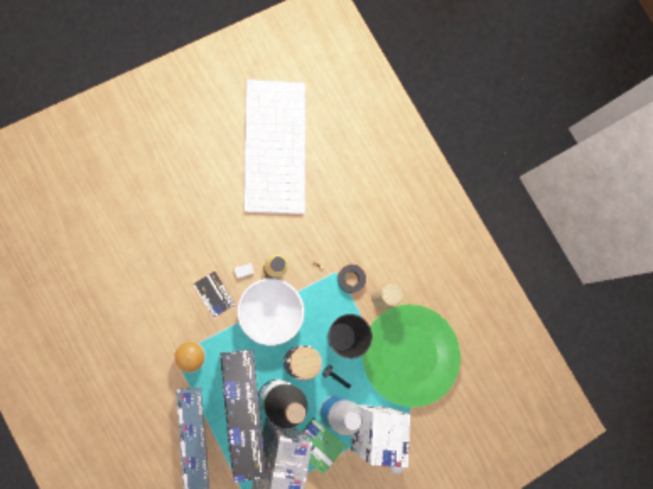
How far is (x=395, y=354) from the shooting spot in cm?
124.2

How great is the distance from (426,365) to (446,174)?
17.23 inches

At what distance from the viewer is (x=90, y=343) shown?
1.128 metres

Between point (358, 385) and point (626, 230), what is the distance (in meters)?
1.191

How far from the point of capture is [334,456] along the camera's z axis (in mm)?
1155

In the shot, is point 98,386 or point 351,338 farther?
point 351,338

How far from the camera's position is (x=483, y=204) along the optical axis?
2.232 meters

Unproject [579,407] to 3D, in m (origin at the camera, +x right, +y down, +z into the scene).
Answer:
(0.562, 0.365, 1.307)

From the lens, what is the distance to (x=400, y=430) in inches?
41.73

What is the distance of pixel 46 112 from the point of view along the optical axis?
3.924 feet

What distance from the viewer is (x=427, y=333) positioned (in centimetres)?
126.5

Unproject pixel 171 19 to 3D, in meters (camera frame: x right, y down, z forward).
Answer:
(-0.579, -0.838, 2.128)

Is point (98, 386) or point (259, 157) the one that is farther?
point (259, 157)

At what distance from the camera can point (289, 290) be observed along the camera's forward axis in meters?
1.194

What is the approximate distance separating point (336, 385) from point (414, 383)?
170mm

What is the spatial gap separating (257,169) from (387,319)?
1.416 ft
